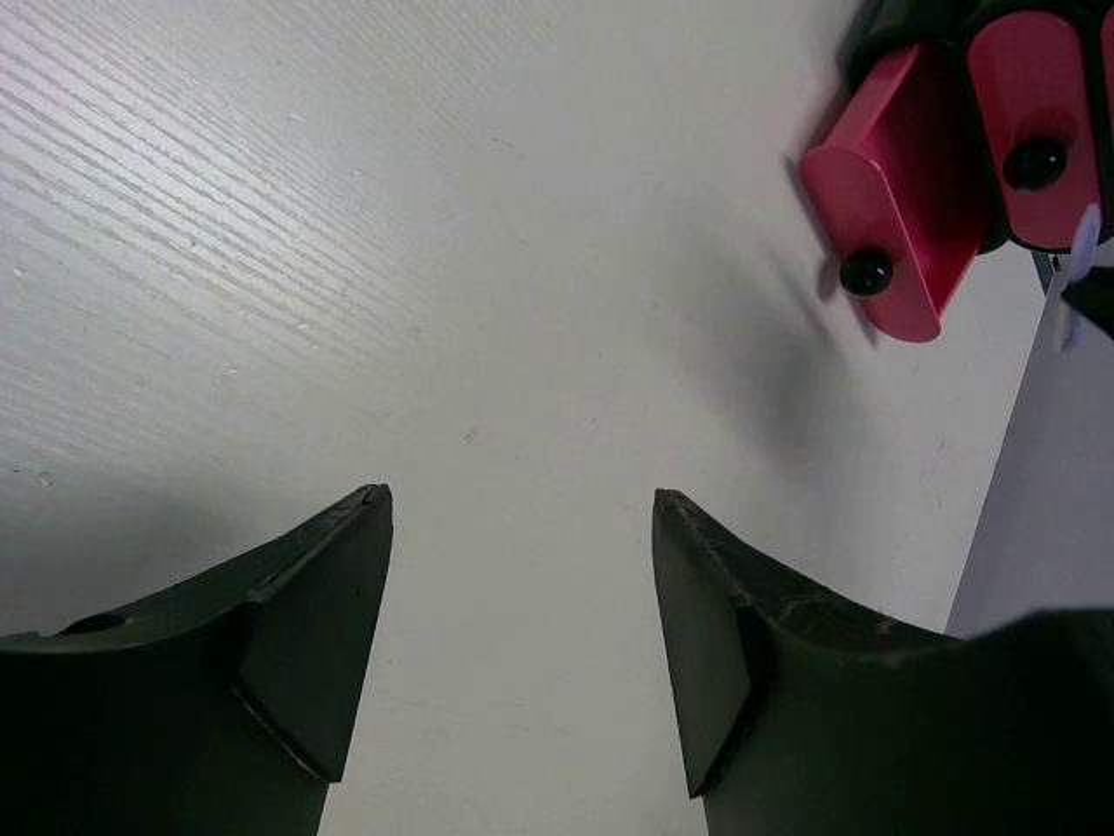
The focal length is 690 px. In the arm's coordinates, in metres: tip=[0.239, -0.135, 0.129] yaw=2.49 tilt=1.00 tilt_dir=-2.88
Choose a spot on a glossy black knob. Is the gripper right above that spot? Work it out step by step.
Glossy black knob: pixel (1034, 166)
Where the gripper would land: (298, 434)
Offset right in the picture ~ 0.390 m
Offset up in the picture ~ 0.125 m
Picture right, in the arm's axes = (cos(yaw), sin(yaw)) = (cos(2.49), sin(2.49)) = (-0.795, 0.606)
Picture up, in the arm's axes = (-sin(yaw), cos(yaw)) = (-0.606, -0.795)
Move = offset right * picture right + offset up * picture up = 0.390 * (-0.795, 0.606) + 0.125 * (-0.606, -0.795) = (-0.386, 0.137) m
Target = tip + move = (0.239, -0.135) + (-0.386, 0.137) = (-0.147, 0.002) m
Length of the move = sqrt((-0.386)**2 + 0.137**2) = 0.410 m
Lined up (within 0.02 m)? 0.410 >= 0.02, so no
